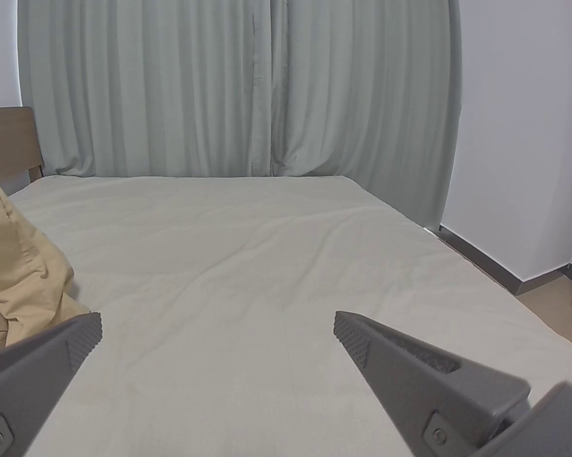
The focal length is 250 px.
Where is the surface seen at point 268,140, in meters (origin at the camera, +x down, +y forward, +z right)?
(-0.486, 1.345, -0.085)

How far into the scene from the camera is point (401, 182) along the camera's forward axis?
1626 mm

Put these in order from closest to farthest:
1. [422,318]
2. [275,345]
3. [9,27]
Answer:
[275,345]
[422,318]
[9,27]

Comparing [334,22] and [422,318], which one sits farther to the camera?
[334,22]

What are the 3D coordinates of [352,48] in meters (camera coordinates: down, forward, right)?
(-0.973, 1.209, 0.430)

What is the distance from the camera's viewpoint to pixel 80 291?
1.426ft

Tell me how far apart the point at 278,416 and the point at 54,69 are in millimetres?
1806

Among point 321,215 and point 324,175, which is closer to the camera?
point 321,215

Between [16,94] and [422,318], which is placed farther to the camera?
[16,94]

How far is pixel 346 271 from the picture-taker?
653 mm

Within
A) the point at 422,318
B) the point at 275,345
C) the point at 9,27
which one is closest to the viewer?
the point at 275,345

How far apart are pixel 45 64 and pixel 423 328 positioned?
1.992 meters

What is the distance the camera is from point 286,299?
0.531 m

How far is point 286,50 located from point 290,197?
2.687 ft

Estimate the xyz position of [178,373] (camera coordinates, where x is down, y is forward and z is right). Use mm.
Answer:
(231, 344, -152)

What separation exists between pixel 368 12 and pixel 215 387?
5.725ft

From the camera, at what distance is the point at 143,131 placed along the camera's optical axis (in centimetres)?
119.9

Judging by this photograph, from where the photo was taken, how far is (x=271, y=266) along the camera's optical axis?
2.088 ft

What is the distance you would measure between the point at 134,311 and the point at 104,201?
718 millimetres

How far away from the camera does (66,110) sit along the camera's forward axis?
977 millimetres

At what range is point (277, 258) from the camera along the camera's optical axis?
679 mm

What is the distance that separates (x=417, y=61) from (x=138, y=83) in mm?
1666

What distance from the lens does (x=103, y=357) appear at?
325 millimetres
